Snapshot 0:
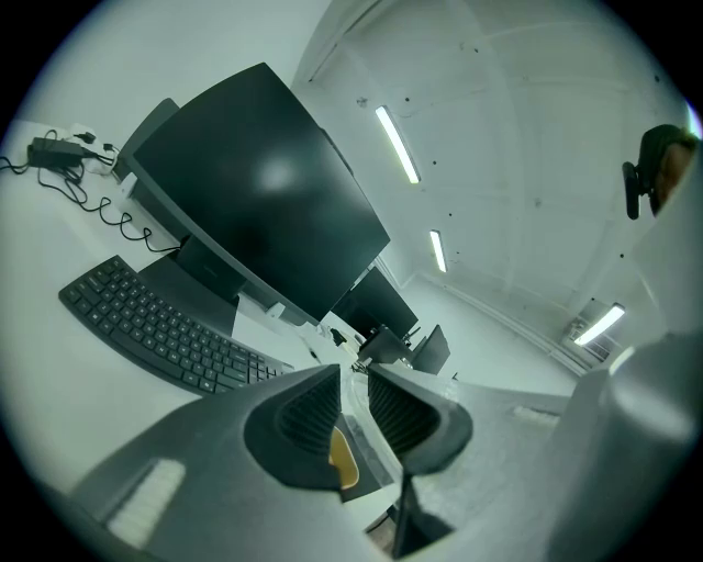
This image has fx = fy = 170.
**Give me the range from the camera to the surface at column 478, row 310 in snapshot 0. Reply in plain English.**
I'd say 313 cm.

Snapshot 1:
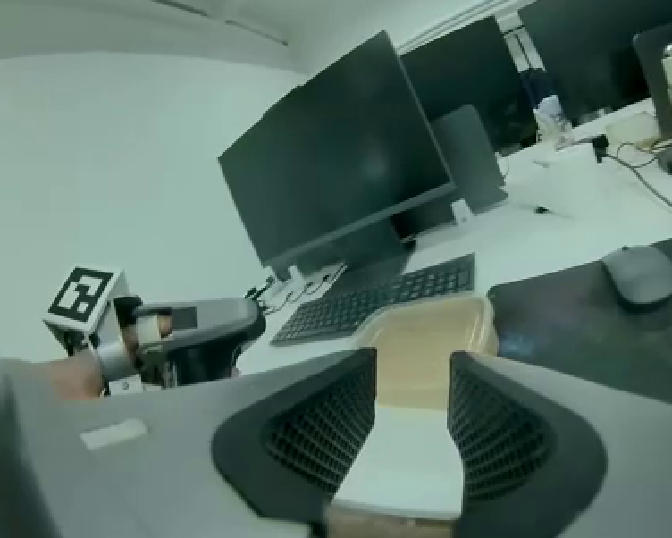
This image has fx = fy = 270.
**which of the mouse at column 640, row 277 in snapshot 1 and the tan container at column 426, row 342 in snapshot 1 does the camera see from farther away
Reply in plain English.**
I'd go with the tan container.

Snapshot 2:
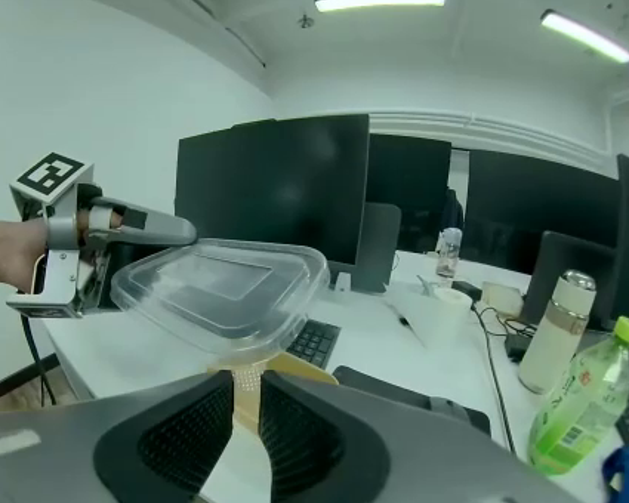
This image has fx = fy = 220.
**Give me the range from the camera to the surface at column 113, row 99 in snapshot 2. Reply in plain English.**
Roughly 99 cm.

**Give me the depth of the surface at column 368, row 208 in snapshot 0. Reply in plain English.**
Approximately 38 cm.

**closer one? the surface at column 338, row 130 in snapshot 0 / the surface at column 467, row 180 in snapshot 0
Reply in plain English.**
The surface at column 467, row 180 in snapshot 0 is in front.

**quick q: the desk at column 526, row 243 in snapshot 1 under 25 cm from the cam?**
no

